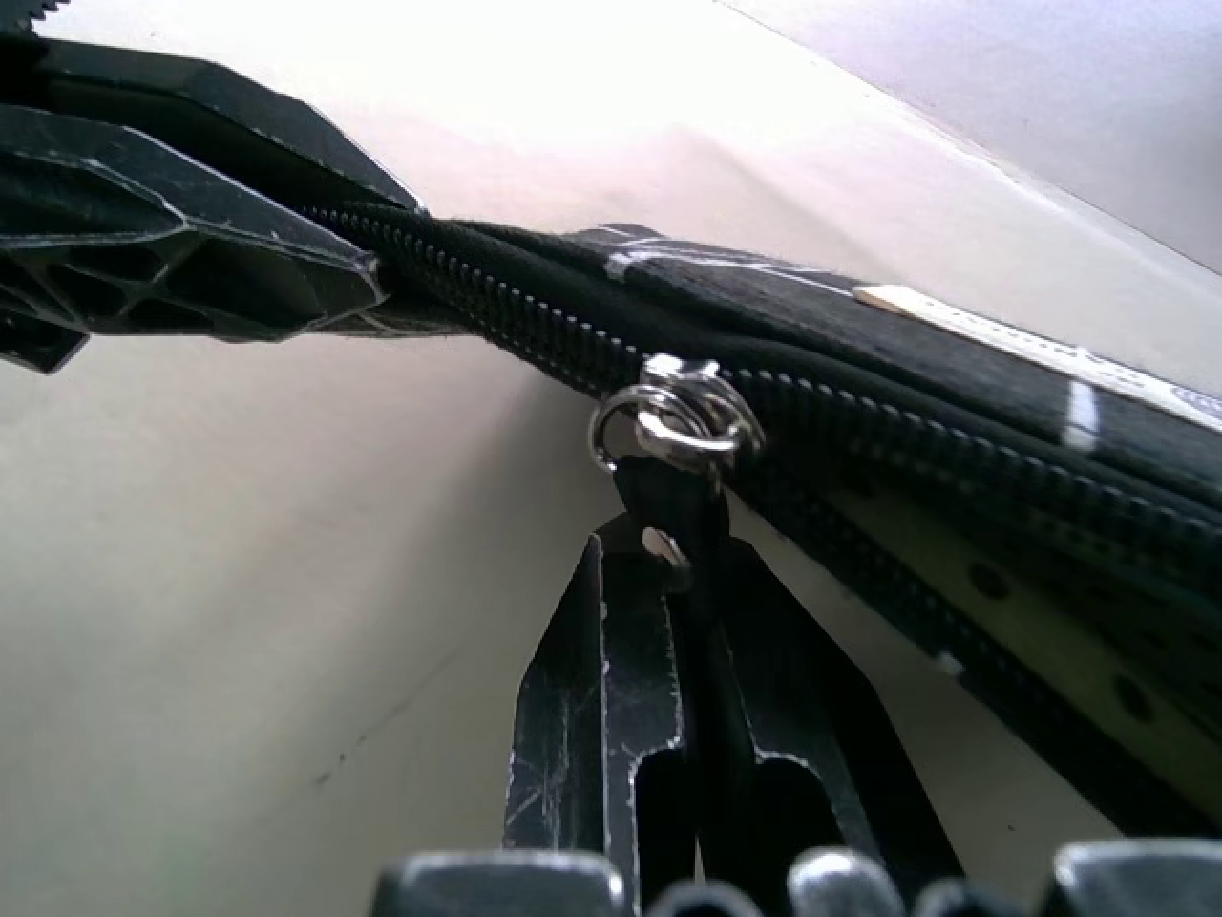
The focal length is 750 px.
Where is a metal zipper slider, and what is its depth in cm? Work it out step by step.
Location: (697, 425)
Endpoints: (599, 408), (760, 429)
Apparent size = √((760 - 599)² + (429 - 408)²) = 162 px
Physical size ≈ 1.6 cm
Depth = focal length · physical size / apparent size = 750 · 1.6 / 162 = 7.4 cm
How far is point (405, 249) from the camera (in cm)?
9.5
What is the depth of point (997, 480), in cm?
6.2
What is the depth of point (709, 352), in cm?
7.2
